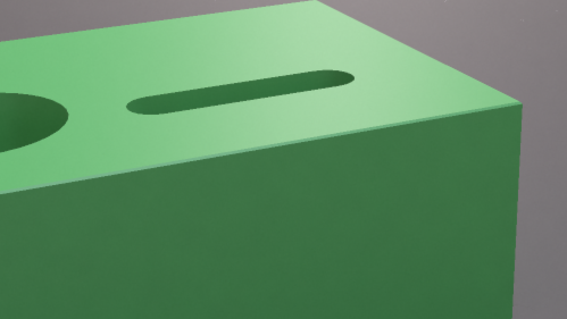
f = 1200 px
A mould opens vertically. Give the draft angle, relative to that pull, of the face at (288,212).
0°
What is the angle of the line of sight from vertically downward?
69°
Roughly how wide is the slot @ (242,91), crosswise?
1.5 cm
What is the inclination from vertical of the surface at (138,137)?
90°
